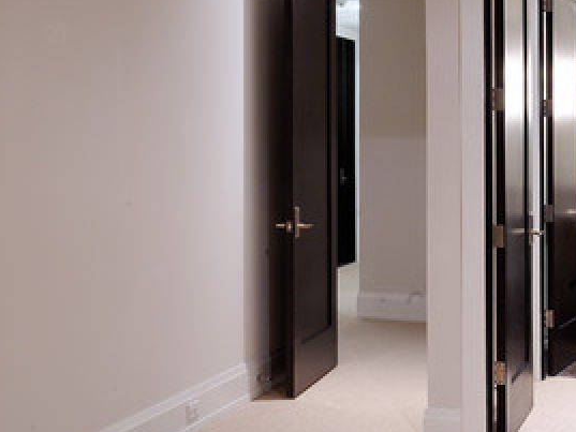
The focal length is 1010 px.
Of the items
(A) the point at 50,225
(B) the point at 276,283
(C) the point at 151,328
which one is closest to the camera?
(A) the point at 50,225

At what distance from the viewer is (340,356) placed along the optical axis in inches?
244

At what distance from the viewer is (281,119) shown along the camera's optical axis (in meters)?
5.47

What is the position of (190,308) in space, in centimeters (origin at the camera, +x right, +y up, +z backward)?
(-43, -41, -460)

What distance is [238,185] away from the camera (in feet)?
16.6

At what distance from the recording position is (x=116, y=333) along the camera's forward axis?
4.05 m

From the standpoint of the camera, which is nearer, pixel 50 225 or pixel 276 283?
pixel 50 225

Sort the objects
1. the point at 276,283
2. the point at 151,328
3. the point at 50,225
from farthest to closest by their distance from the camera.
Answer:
the point at 276,283
the point at 151,328
the point at 50,225

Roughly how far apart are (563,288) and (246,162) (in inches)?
76.9

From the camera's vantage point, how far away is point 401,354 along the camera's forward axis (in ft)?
20.4

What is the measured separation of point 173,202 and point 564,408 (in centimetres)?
214

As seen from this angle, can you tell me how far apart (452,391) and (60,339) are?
1.60 m

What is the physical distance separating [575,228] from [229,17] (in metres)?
2.46

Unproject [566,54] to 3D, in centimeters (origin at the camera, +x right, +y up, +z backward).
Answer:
(161, 93, -568)

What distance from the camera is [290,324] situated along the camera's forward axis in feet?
16.8

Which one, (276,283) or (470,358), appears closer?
(470,358)

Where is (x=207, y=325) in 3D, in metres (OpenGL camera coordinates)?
(-0.37, -0.51, -4.76)

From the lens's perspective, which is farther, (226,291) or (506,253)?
(226,291)

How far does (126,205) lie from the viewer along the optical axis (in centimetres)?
409

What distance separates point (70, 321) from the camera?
12.4 feet

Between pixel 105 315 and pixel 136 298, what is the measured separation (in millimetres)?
225

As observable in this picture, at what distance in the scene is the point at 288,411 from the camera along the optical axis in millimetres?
4938

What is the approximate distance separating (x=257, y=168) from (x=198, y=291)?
0.88m
